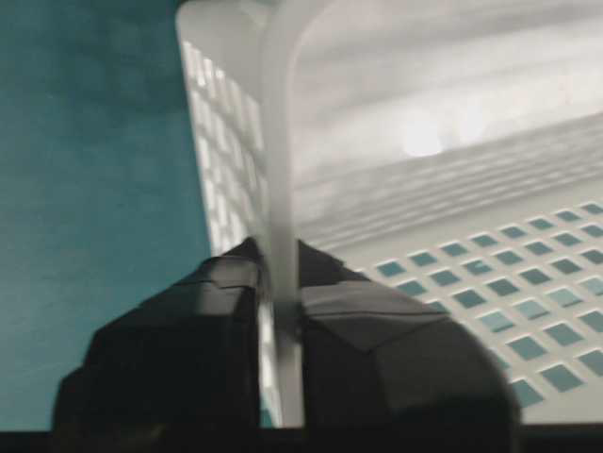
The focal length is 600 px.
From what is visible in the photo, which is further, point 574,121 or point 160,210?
point 574,121

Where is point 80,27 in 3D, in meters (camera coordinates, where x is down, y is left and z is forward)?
(-0.063, 0.068, 0.195)

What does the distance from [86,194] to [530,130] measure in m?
0.202

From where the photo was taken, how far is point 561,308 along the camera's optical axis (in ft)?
0.728

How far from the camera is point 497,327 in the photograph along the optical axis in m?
0.216

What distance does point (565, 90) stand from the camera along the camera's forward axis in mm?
282

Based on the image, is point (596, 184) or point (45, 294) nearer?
point (45, 294)

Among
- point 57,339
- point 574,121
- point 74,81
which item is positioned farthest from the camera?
point 574,121

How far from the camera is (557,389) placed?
0.636 feet

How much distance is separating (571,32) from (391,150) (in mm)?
102

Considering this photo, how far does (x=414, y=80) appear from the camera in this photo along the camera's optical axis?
0.814 feet

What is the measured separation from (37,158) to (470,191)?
18.7 centimetres

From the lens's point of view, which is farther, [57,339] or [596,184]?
[596,184]

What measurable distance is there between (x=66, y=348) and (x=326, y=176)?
0.124 metres

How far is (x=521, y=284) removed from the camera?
0.236 m

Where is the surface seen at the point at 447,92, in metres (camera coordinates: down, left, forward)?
(-0.055, -0.067, 0.256)

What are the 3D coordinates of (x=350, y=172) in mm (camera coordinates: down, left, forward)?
(-21, -25, 253)

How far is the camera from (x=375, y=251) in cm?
26.1

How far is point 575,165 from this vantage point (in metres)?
0.299

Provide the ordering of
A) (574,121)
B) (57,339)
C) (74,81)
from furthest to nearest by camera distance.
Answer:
(574,121)
(57,339)
(74,81)

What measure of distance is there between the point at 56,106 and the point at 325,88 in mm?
99

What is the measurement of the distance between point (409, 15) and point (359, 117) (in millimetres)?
44

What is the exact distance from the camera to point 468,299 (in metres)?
0.231
